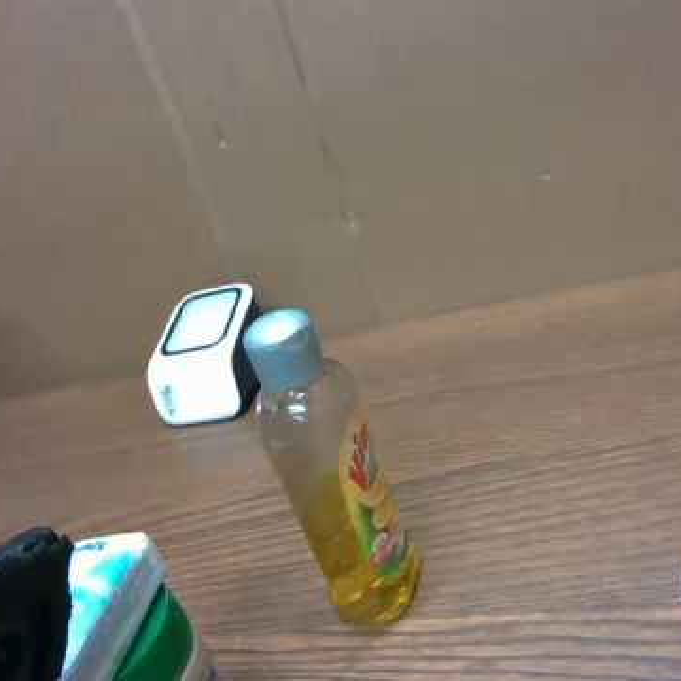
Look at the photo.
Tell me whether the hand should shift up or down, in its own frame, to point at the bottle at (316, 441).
down
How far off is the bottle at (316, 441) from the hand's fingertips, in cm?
18.3 centimeters
